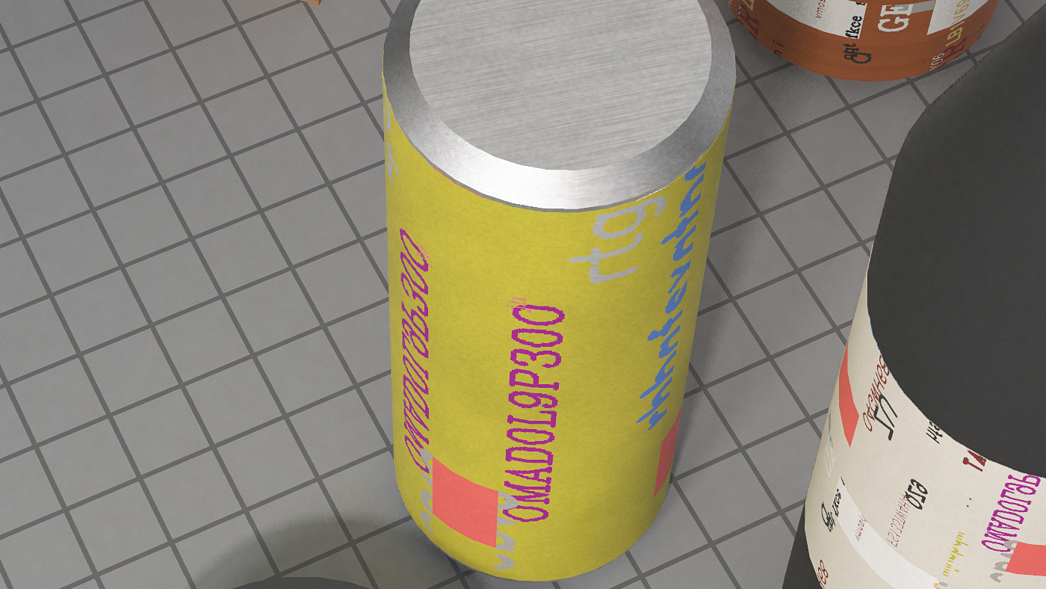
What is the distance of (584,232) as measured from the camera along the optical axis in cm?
37.8

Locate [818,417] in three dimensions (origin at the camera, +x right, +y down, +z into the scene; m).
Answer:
(0.058, 0.024, 0.504)

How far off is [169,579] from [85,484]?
26 millimetres

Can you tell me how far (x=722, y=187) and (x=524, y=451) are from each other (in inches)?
4.55

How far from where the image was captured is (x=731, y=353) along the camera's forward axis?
511mm

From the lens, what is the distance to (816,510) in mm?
434

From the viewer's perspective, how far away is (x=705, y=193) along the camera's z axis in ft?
1.284

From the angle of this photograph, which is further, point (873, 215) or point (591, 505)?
point (873, 215)

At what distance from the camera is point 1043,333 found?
344 millimetres

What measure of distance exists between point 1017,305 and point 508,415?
10.8 centimetres

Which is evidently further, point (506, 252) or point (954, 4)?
point (954, 4)

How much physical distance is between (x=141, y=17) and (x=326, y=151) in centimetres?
5.3

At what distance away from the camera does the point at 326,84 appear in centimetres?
54.3

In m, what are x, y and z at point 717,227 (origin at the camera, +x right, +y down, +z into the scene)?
(0.040, -0.014, 0.526)

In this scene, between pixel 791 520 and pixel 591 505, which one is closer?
pixel 591 505

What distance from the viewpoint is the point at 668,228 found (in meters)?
0.387

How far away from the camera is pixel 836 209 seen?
53.0cm
